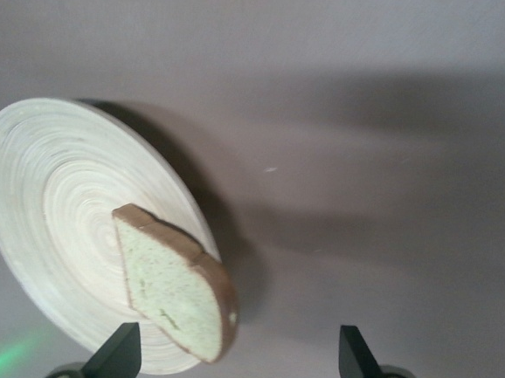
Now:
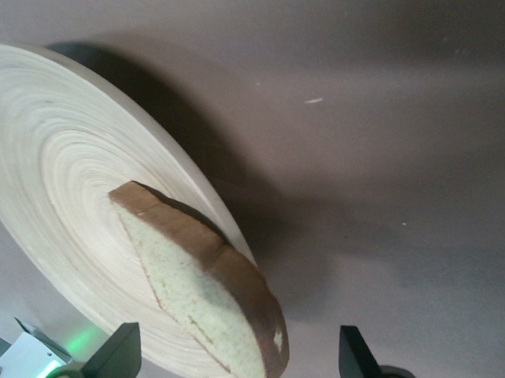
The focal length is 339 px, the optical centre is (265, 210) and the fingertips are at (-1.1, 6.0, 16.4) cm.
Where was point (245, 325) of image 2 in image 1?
[214, 304]
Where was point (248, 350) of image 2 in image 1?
[211, 326]
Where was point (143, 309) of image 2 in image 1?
[108, 312]
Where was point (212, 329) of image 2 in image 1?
[182, 316]
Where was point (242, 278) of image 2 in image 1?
[216, 272]
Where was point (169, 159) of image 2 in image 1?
[173, 189]
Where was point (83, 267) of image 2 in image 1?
[57, 272]
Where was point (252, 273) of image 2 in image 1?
[223, 271]
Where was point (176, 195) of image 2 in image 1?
[168, 217]
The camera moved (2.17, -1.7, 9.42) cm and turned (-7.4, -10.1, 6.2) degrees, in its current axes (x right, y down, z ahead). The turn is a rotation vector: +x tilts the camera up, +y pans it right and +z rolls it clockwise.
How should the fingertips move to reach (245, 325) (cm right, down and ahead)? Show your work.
In image 1: (214, 304)
Lens distortion: small
Without the rotation = (214, 304) rotated by (7.4, 10.1, -6.2) degrees = (282, 259)
Disparity in y = 259 - 325 = -66 px
Pixels from centre = 259 - 210 = 49 px
Depth = (focal length · move down - pixels from centre · move ahead) / disparity = (339 · (-1.7) - 49 · 9.42) / (-66) = (-576.3 - 461.58) / (-66) = -1037.88 / (-66) = 15.7 cm
Right of the camera = (x - centre x) · depth / focal length = (245 - 265) · 15.7 / 339 = -0.9 cm
Down from the camera = (y - centre y) · depth / focal length = (325 - 210) · 15.7 / 339 = 5.3 cm
From the fingertips = (right, down, depth) - fingertips = (-0.9, 5.3, 15.7) - (-1.1, 6.0, 16.4) = (0.2, -0.7, -0.7) cm
Would closing now pinch that exact spot? yes
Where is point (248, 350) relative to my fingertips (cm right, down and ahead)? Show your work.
In image 1: (211, 326)
Lens distortion: small
Without the rotation = (211, 326) rotated by (7.4, 10.1, -6.2) degrees = (282, 280)
Disparity in y = 280 - 350 = -70 px
Pixels from centre = 280 - 210 = 70 px
Depth = (focal length · move down - pixels from centre · move ahead) / disparity = (339 · (-1.7) - 70 · 9.42) / (-70) = (-576.3 - 659.4) / (-70) = -1235.7 / (-70) = 17.7 cm
Right of the camera = (x - centre x) · depth / focal length = (248 - 265) · 17.7 / 339 = -0.9 cm
Down from the camera = (y - centre y) · depth / focal length = (350 - 210) · 17.7 / 339 = 7.3 cm
From the fingertips = (right, down, depth) - fingertips = (-0.9, 7.3, 17.7) - (-1.1, 6.0, 16.4) = (0.2, 1.3, 1.3) cm
Would closing now pinch that exact spot? maybe
